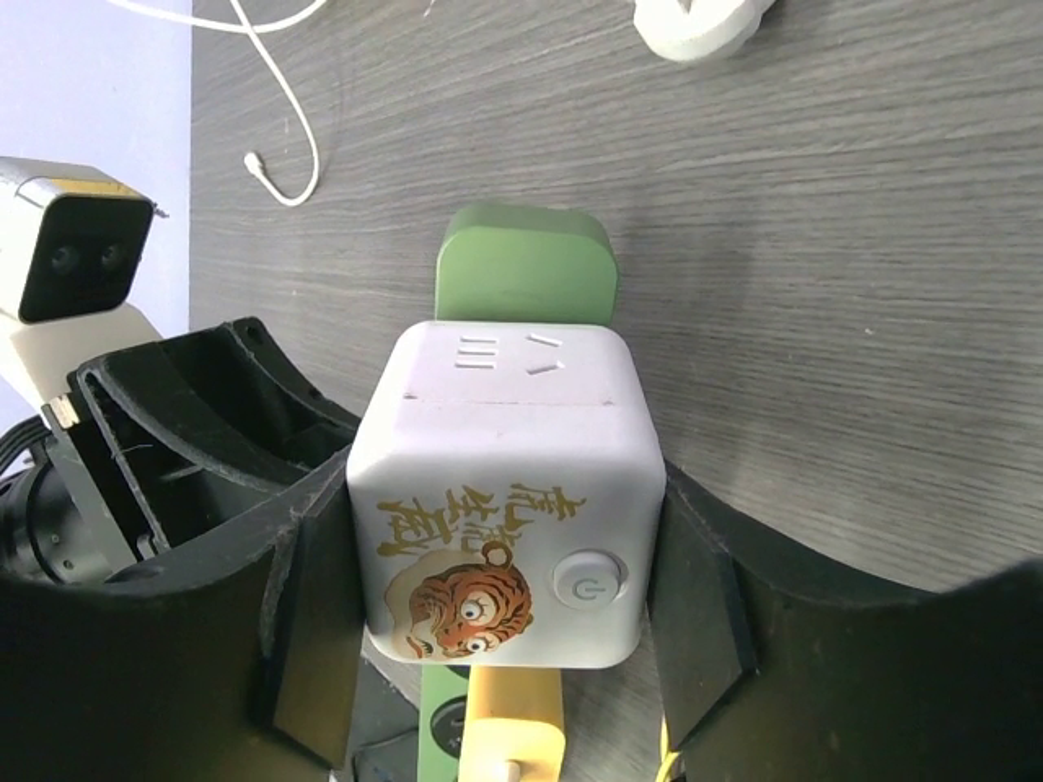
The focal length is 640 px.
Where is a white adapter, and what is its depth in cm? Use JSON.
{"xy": [509, 473], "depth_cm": 10.6}
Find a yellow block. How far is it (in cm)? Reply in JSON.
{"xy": [515, 712], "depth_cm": 16.6}
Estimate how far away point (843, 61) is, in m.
0.17
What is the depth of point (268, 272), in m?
0.48
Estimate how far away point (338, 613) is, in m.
0.11
